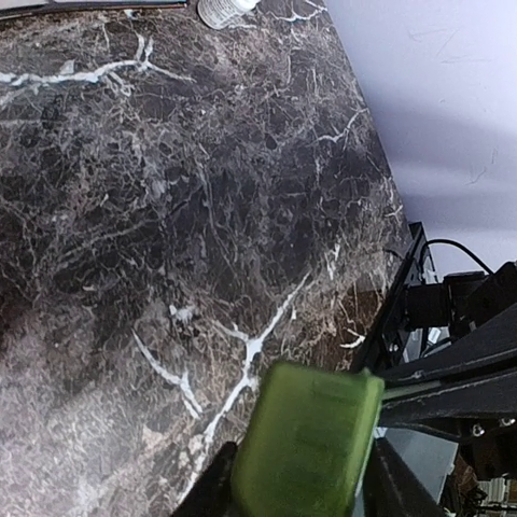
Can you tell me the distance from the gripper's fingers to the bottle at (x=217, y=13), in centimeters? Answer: 31.1 cm
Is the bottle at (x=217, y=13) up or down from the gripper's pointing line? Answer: up
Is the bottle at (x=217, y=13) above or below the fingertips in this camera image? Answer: above
